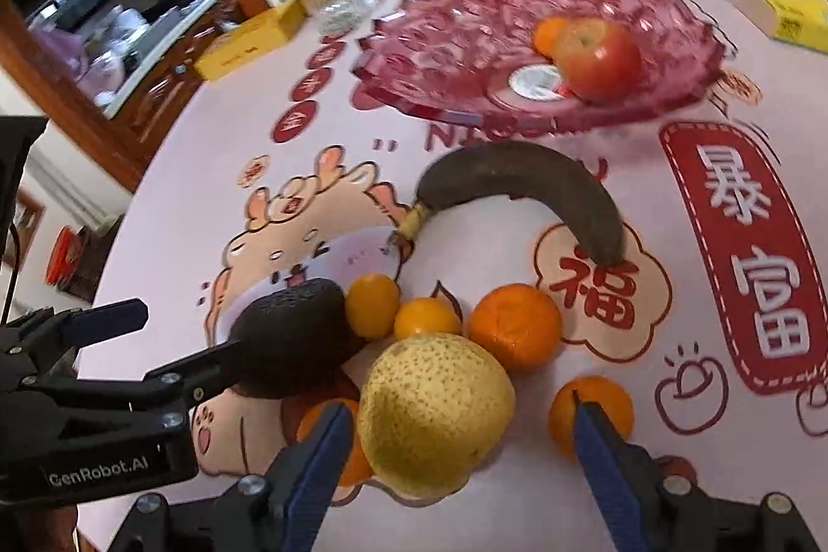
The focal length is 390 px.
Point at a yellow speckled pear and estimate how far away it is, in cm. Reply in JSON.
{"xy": [435, 399], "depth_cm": 12.9}
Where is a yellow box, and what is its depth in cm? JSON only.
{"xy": [271, 29], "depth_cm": 41.6}
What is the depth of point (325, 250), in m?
0.255
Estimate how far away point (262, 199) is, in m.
0.296
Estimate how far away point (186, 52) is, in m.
1.021
